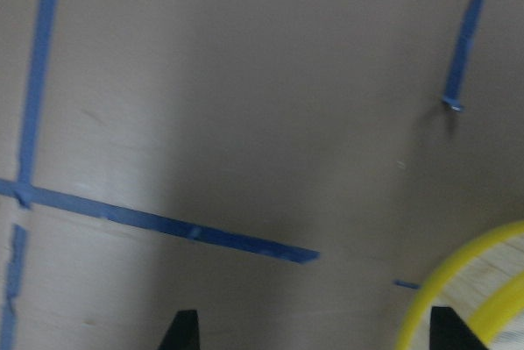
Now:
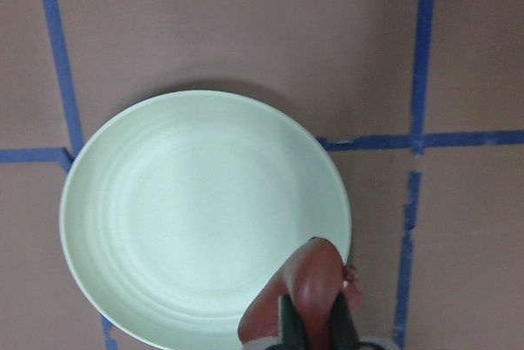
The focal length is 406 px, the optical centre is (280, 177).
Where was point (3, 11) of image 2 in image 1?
out of view
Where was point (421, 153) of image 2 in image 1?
[29, 207]
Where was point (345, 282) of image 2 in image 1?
moved
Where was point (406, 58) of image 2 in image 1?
[22, 96]
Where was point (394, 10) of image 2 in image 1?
[16, 42]
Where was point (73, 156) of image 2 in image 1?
out of view
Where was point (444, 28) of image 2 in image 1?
[68, 77]
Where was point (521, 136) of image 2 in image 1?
[141, 217]
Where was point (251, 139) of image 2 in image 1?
out of view
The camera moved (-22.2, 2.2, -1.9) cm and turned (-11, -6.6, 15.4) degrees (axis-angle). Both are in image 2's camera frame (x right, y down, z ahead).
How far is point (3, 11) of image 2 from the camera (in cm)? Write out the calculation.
Match in image 1: out of view, so can't triangulate
Estimated depth ≈ 26.1 cm
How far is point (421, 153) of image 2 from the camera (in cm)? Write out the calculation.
Match in image 1: (29, 207)
Lens distortion: small
Without the rotation = (29, 207) rotated by (11, 6.6, -15.4) degrees = (97, 186)
Disparity in x = 97 − 421 = -324 px
Pixels from centre = 97 − 280 = -183 px
Depth = (focal length × move right − pixels from centre × move ahead) / disparity = (406 × (-22.2) − (-183) × (-1.9)) / (-324) = (-9013.2 − 347.7) / (-324) = -9360.9 / (-324) = 28.9 cm
